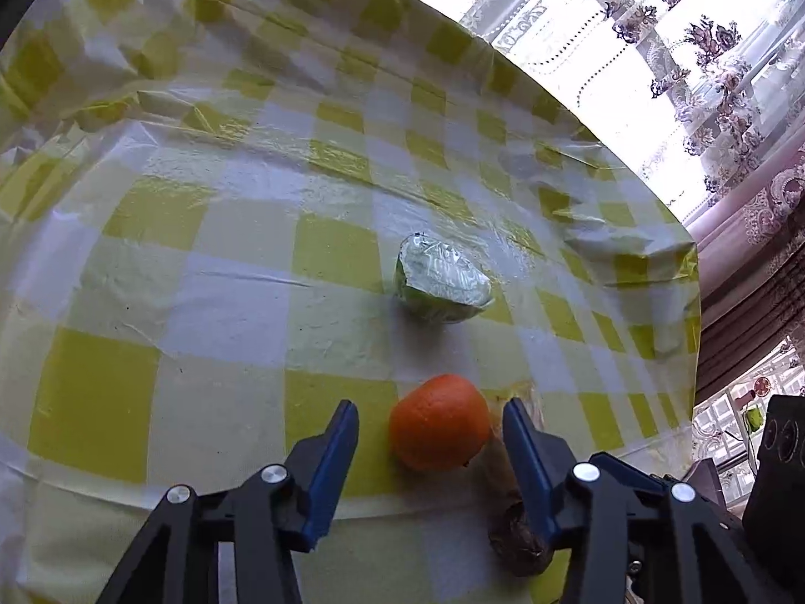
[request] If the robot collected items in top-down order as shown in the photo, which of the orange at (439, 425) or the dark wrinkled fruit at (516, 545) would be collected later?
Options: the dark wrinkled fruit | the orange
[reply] the dark wrinkled fruit
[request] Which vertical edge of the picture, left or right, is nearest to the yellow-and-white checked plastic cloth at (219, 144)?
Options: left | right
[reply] left
